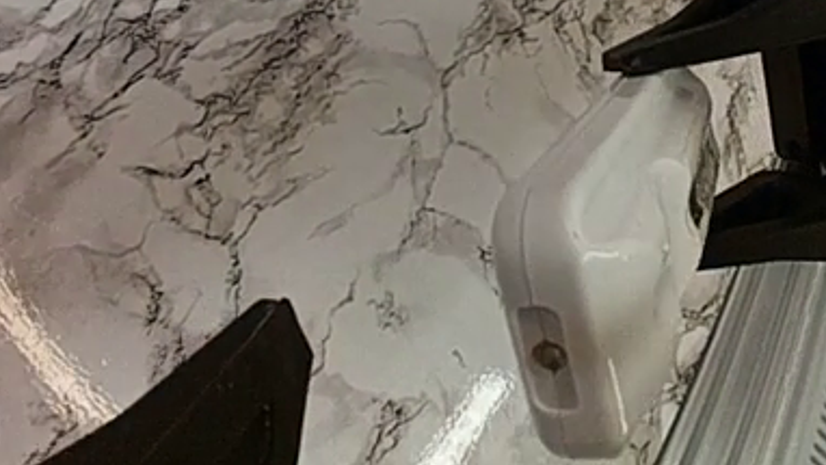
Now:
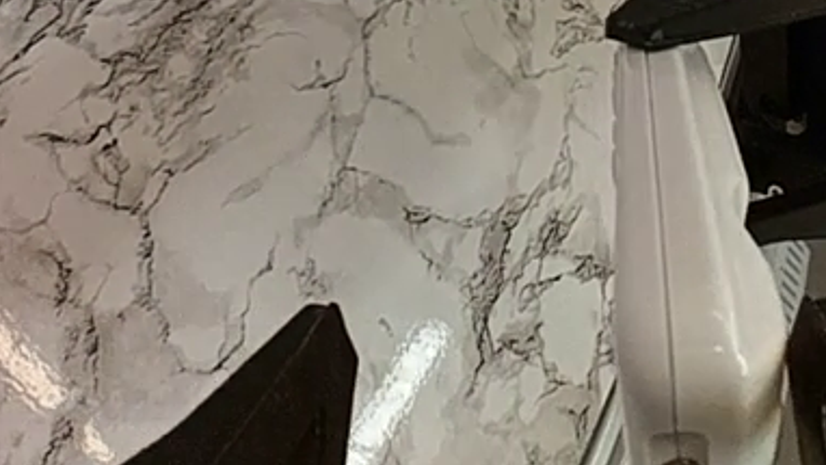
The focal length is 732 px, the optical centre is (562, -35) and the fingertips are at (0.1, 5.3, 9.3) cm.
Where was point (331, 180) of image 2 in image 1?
[411, 219]
